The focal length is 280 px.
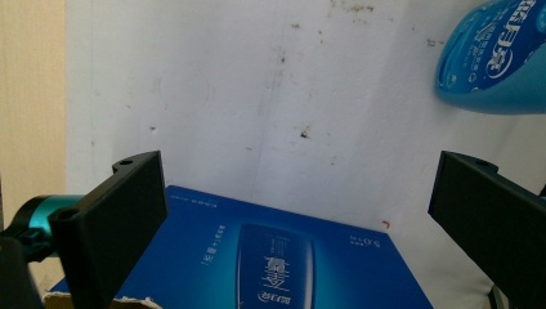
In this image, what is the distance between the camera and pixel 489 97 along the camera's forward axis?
196 mm

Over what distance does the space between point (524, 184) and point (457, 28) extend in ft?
0.587

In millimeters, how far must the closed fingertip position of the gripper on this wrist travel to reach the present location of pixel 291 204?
195

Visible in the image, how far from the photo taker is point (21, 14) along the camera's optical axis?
27.8 centimetres

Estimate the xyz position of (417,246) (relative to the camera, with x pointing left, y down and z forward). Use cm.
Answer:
(-16.2, 10.3, 31.1)

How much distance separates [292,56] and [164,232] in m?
0.191

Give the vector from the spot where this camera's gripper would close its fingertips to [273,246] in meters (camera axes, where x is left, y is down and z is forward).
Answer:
(0.009, 0.069, 0.119)

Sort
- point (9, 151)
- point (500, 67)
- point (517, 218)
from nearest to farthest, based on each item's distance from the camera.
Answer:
point (517, 218) → point (500, 67) → point (9, 151)

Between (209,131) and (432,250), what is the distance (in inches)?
10.92

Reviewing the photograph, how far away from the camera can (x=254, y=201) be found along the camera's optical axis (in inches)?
11.93

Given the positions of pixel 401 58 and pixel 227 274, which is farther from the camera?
pixel 401 58

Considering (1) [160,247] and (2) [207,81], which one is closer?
(1) [160,247]

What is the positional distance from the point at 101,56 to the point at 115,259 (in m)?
0.267

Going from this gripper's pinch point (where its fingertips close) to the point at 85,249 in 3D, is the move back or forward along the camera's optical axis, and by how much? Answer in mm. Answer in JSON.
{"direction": "back", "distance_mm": 54}

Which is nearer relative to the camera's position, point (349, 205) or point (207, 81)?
point (207, 81)

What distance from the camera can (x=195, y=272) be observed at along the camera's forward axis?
18.6 cm

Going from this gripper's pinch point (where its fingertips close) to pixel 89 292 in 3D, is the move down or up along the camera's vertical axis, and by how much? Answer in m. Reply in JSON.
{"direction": "down", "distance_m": 0.024}

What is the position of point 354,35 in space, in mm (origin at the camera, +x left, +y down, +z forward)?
(-75, -110, 256)

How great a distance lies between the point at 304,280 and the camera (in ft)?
0.664

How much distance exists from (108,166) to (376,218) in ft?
0.966

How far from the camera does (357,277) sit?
0.719ft

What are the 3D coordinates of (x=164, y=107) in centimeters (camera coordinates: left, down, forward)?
(10.9, -4.7, 28.0)

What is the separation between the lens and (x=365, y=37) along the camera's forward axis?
0.842 feet

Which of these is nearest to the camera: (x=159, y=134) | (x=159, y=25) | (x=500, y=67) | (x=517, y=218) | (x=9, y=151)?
(x=517, y=218)

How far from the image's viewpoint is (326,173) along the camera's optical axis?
292 mm

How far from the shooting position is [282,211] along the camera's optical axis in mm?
299

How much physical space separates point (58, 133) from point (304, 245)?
11.39 inches
